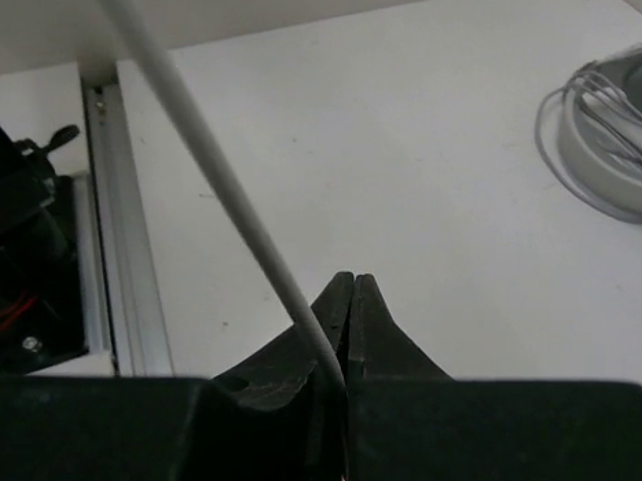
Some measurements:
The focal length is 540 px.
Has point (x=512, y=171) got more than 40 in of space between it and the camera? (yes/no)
No.

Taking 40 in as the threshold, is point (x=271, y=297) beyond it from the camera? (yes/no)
No.

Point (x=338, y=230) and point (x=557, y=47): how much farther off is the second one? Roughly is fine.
Point (x=557, y=47) is farther by 6 in.

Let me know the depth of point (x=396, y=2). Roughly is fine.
28 in, roughly.

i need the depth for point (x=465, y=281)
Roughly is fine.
Looks like 18 in.

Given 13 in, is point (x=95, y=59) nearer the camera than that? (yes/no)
No.

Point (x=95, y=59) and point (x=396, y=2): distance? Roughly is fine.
I get 16 in.

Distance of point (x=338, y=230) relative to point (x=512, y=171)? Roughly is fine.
7 in or so.

